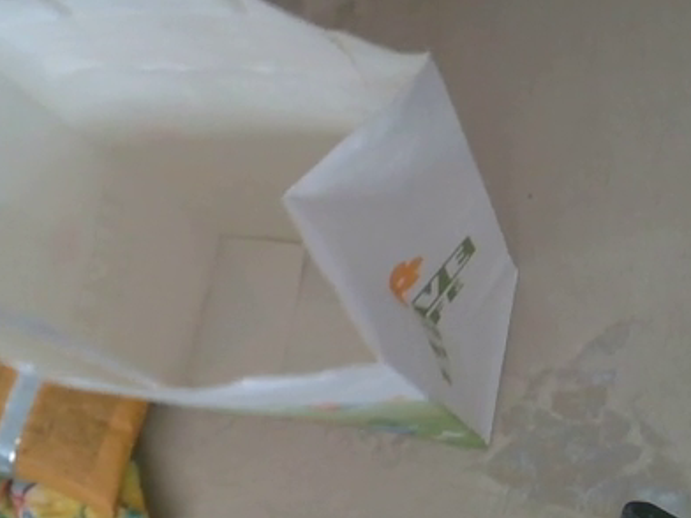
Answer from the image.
Where along the depth axis is the point at (580, 64), counting from the camera?

The distance from the camera to the point at (580, 64) is 45.5 cm.

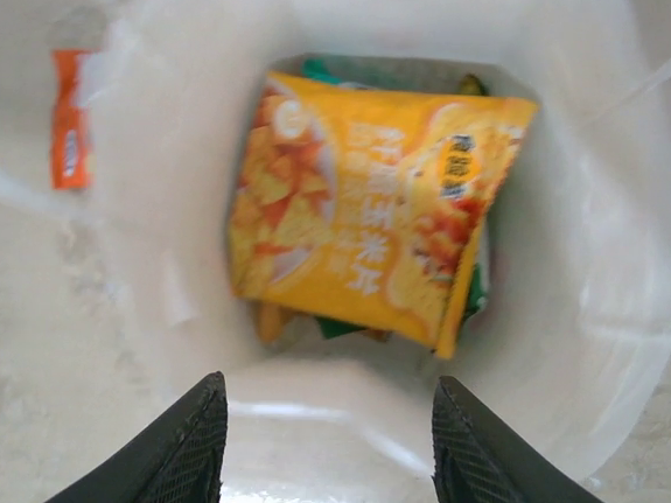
Where along the depth axis is the point at (400, 99), counting from the camera?

The distance from the camera to the point at (400, 99) is 23.6 cm.

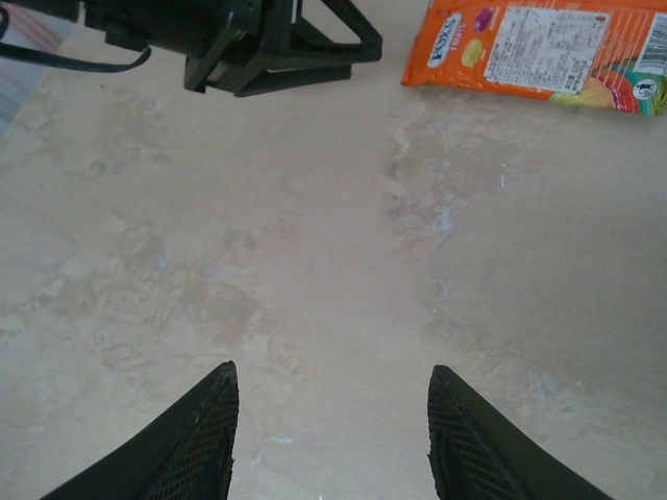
Where along the depth axis is the point at (502, 140), counting from the camera?

The distance from the camera to the point at (502, 140) is 26.5 cm.

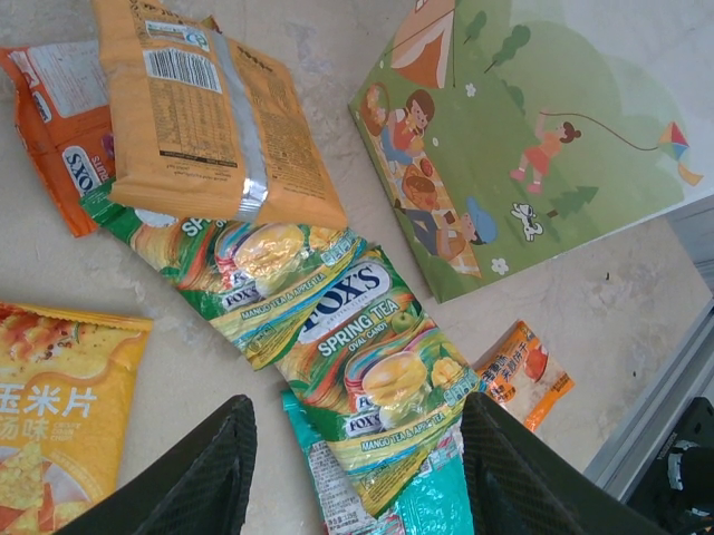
Where along the depth axis is the point at (299, 281), counting from the camera?

The distance from the camera to the point at (299, 281) is 31.8 cm.

